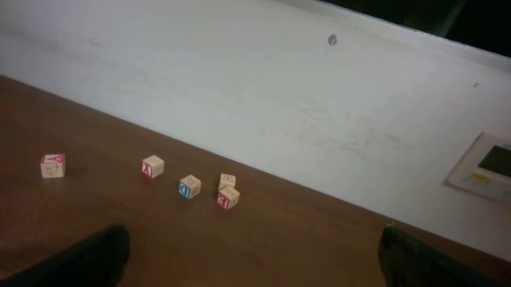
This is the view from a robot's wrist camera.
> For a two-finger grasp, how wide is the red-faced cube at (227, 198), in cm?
4.1
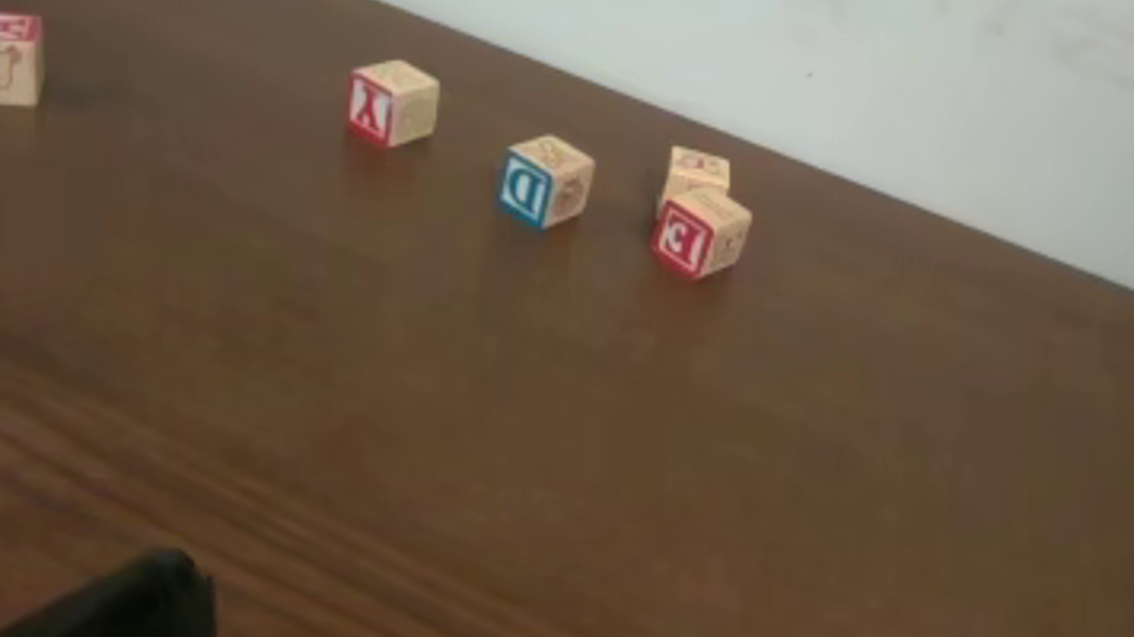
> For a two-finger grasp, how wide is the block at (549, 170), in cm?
4.1
